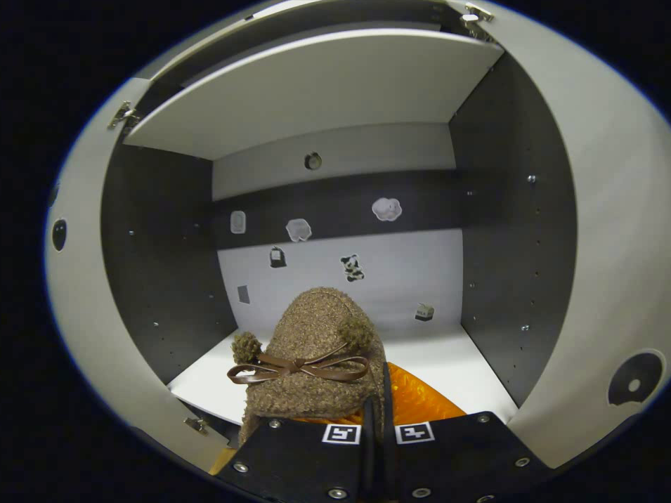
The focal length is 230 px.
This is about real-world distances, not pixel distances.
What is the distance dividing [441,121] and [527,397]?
0.494 meters

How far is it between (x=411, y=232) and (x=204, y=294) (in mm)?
427

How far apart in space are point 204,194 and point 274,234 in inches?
7.69

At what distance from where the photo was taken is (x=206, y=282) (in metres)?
0.409

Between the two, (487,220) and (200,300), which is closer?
(487,220)

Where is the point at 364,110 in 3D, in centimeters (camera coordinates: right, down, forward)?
(3.3, -24.9, 28.4)

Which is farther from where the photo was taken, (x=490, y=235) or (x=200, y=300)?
(x=200, y=300)

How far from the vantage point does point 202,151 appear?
33.6cm

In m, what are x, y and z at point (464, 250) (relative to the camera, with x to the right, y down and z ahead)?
(0.229, -0.003, 0.354)

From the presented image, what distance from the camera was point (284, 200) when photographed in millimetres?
408

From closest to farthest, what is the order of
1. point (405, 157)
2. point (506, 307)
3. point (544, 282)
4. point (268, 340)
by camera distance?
point (544, 282) → point (506, 307) → point (405, 157) → point (268, 340)

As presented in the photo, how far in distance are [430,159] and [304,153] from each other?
0.229 meters

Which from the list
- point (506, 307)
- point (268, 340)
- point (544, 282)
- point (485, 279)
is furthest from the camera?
point (268, 340)

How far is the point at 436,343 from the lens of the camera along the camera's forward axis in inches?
13.53

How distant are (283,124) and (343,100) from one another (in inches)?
4.59

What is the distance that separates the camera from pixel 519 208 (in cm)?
16.3

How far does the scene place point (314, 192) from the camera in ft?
1.295

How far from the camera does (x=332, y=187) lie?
1.268 feet

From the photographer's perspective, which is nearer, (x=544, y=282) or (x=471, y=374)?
(x=544, y=282)

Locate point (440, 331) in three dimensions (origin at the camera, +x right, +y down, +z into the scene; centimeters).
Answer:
(20.3, 18.2, 38.5)

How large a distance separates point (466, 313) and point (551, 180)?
32.4cm

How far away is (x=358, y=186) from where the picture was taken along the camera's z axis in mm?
378

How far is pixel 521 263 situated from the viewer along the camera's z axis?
0.556ft
